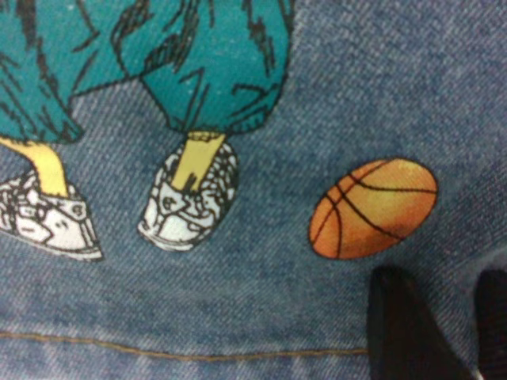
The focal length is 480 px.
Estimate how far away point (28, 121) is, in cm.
8.8
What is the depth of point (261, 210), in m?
0.100
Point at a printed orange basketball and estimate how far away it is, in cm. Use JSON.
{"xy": [372, 207], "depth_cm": 10.2}
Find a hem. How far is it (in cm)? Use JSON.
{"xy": [183, 357], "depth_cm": 12.2}
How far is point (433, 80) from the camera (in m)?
0.088
